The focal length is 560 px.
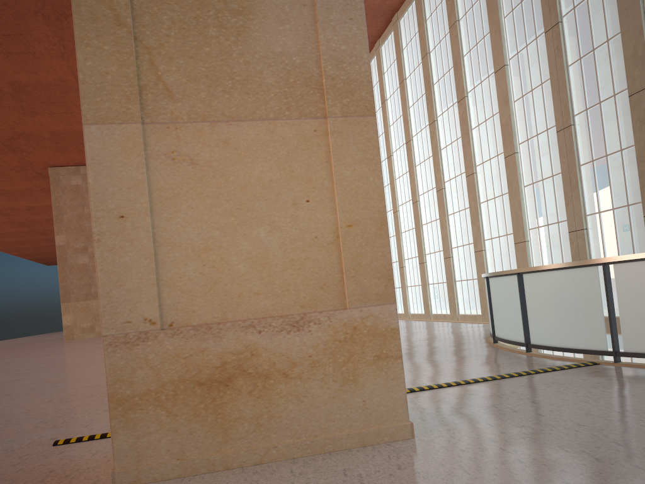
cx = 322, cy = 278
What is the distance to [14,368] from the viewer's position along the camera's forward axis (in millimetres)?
22864

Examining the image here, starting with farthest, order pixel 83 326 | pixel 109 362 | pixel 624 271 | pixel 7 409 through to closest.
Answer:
pixel 83 326
pixel 7 409
pixel 624 271
pixel 109 362

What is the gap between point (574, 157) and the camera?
18582 mm

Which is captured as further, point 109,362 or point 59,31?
point 59,31

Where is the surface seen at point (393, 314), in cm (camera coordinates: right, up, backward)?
(77, -39, -604)

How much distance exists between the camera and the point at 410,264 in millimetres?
33791

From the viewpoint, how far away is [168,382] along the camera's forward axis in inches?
216

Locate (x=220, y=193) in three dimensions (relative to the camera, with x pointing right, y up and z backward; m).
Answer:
(-1.05, 0.87, -5.73)

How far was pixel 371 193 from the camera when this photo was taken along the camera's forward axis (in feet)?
19.9

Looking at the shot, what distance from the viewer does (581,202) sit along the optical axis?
1847 centimetres

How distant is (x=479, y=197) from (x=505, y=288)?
1349cm

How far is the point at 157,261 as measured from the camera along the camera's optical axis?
555cm

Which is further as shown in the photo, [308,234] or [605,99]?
[605,99]

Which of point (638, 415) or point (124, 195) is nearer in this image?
point (124, 195)

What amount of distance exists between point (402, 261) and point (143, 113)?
29721 millimetres

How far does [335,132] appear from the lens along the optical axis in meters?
6.00

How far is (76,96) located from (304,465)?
132ft

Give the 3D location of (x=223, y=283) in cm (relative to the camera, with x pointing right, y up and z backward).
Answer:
(-101, -5, -568)

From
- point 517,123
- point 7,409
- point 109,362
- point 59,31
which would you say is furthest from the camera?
point 59,31

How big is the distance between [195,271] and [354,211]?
5.89 feet

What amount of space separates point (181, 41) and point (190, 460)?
423 cm

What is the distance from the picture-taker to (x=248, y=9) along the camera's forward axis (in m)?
5.90

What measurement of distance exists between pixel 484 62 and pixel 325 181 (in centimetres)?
2065
